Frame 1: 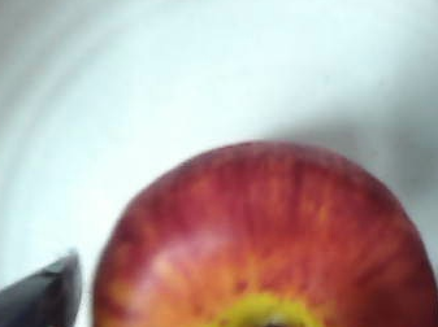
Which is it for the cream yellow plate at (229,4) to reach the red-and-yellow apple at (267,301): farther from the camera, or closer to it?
closer
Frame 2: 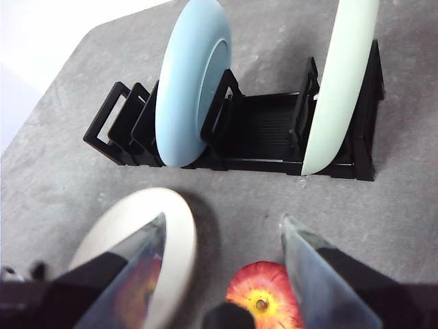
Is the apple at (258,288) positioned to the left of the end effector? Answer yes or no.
No
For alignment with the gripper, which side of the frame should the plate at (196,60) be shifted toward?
right
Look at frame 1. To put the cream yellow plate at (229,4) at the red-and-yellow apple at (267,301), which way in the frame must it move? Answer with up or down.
down
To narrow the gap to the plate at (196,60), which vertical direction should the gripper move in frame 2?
up
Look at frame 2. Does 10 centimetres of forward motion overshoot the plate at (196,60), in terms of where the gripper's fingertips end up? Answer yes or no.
No
